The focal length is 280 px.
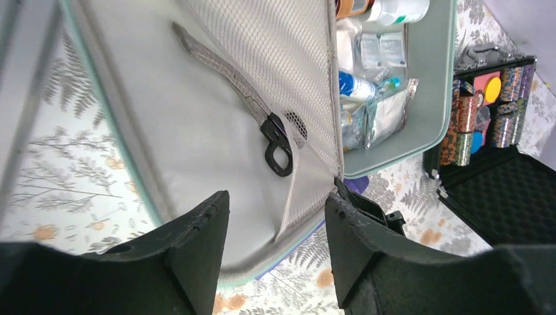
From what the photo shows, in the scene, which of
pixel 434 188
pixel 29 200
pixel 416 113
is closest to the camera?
pixel 29 200

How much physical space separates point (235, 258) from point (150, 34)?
15.4 cm

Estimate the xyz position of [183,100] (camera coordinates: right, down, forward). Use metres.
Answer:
(-0.064, -0.040, 0.189)

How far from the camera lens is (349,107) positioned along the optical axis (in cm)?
41.6

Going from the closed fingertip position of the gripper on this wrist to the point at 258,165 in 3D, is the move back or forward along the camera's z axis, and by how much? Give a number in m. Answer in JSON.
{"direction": "forward", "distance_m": 0.072}

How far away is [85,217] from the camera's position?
31.4 centimetres

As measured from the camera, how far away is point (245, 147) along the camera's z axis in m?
0.218

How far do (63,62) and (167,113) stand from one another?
6.96 inches

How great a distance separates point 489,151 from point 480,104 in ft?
0.414

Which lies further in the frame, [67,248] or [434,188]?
[434,188]

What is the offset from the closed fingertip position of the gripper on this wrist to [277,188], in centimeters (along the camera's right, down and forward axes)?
(0.1, 0.4, 7.8)

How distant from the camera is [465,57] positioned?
1.755 feet

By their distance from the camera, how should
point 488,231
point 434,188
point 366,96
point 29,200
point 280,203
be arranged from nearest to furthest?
point 280,203, point 29,200, point 366,96, point 488,231, point 434,188

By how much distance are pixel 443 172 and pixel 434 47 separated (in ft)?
0.862

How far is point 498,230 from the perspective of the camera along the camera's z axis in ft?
1.652

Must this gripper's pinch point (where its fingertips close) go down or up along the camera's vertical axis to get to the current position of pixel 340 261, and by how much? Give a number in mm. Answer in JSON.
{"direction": "down", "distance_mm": 20}

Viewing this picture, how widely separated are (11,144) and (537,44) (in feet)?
3.000

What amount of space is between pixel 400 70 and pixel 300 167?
294 mm

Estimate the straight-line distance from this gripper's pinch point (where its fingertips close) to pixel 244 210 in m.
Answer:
0.058

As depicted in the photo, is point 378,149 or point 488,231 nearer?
point 378,149

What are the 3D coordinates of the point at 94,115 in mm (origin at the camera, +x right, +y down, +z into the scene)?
(-193, -47, 292)

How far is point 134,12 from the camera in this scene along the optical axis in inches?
6.85

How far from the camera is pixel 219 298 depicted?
1.409 ft

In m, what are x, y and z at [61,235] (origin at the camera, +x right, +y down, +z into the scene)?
(-0.240, 0.083, 0.307)

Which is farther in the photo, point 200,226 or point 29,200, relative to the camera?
point 29,200

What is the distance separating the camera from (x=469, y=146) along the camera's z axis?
1.800 feet

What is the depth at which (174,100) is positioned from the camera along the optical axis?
0.184 m
